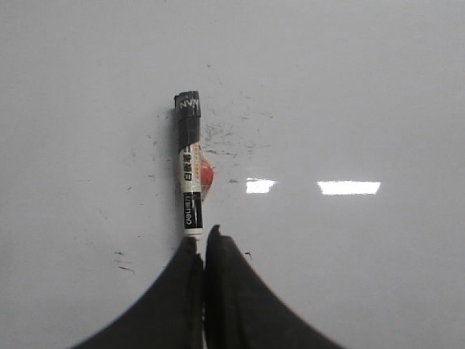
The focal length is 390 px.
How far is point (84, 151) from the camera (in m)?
0.334
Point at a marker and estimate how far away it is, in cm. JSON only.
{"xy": [187, 100], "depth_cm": 30.2}
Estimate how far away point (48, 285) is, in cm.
32.6
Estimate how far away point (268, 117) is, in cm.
33.5
